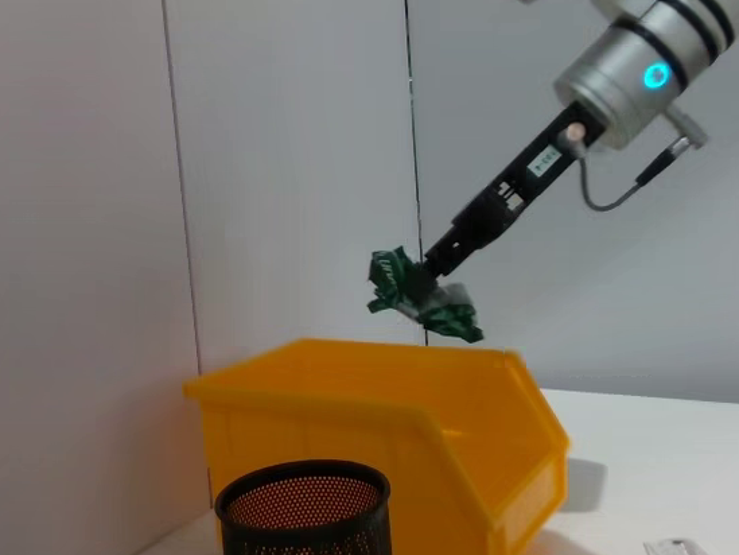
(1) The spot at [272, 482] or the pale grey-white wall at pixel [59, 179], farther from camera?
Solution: The pale grey-white wall at pixel [59, 179]
